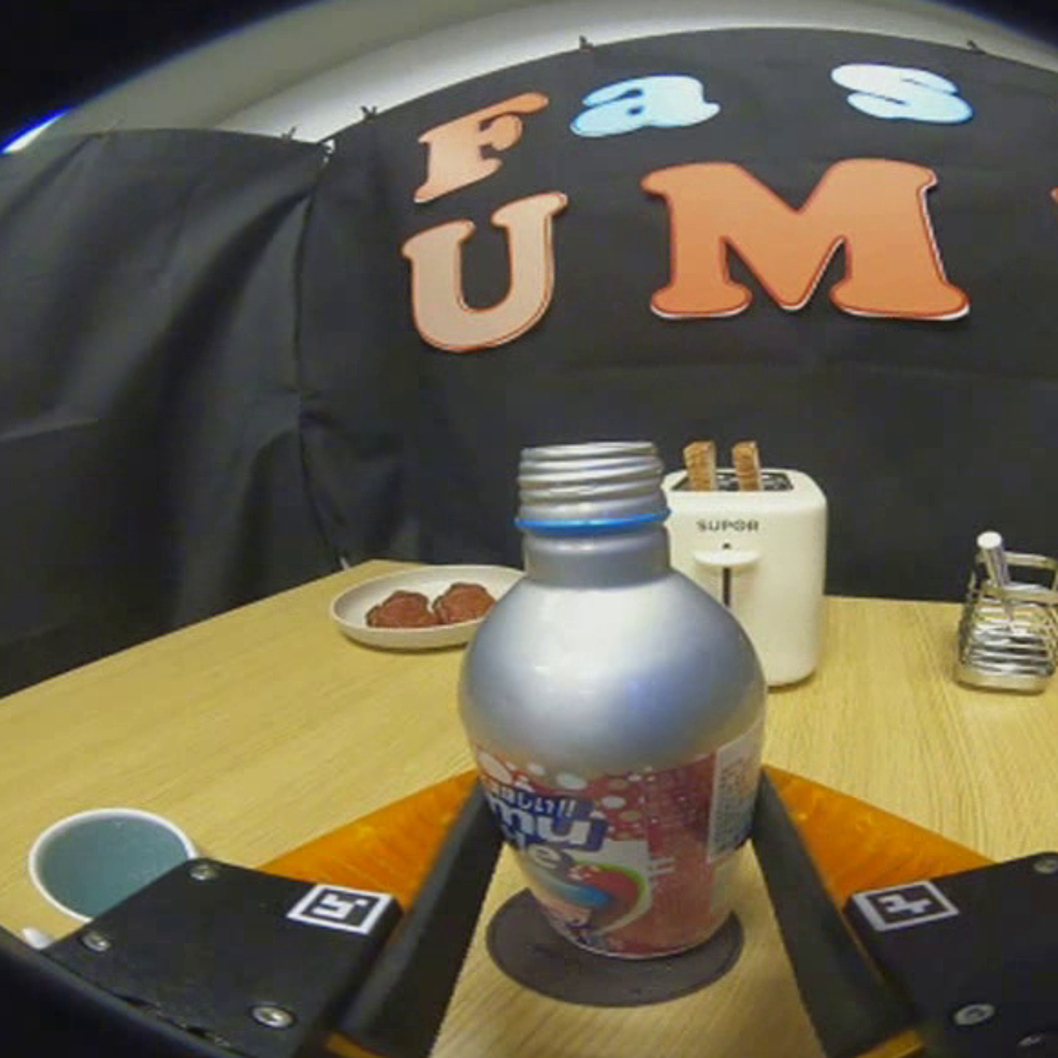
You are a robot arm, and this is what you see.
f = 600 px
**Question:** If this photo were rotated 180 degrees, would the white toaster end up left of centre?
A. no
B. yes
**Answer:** B.

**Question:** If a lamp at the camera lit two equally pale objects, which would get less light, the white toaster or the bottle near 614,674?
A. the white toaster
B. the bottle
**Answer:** A.

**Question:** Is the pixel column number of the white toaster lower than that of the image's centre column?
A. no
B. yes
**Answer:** A.

